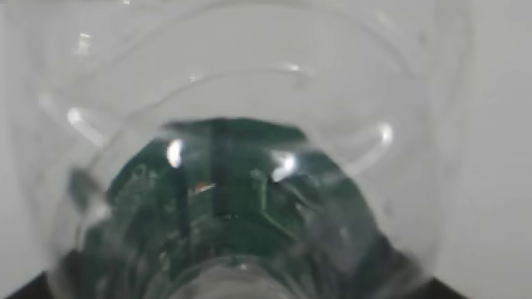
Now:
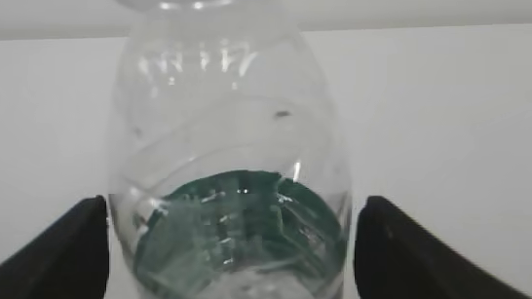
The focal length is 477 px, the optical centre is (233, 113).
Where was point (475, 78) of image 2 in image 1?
[510, 42]
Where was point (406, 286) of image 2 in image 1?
on the gripper
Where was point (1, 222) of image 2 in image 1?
out of view
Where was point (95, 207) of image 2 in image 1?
on the gripper
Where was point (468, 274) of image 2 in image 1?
on the gripper
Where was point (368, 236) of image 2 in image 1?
on the gripper
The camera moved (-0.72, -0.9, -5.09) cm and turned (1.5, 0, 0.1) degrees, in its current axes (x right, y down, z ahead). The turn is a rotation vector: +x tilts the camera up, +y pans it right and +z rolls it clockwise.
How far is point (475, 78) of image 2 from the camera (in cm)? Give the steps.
Same point in image 1: (510, 42)
Lens distortion: small
Corrected for the turn = (510, 42) rotated by (-1.5, 0, -0.1) degrees = (509, 54)
Shift in x = 509 − 475 = 34 px
Pixels from centre = 509 − 233 = 276 px
Depth = (focal length × move right − pixels from centre × move ahead) / shift = (477 × (-0.72) − 276 × (-5.09)) / 34 = (-343.44 − (-1404.84)) / 34 = 1061.4 / 34 = 31.2 cm
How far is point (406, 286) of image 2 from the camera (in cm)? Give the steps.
Same point in image 1: it moves with the camera, so can't triangulate
Depth by eye ≈ 9.0 cm
